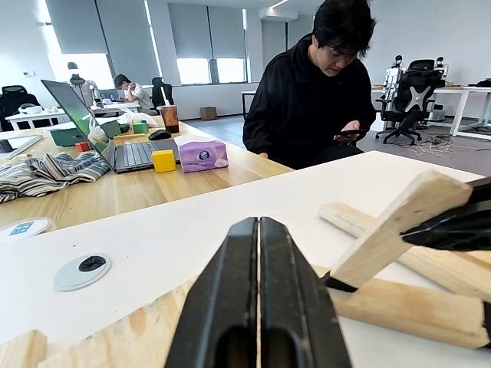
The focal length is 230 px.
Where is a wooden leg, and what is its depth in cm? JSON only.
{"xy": [433, 193], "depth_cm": 12.2}
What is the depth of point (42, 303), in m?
0.23
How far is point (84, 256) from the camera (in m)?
0.29
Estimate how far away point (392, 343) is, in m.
0.18
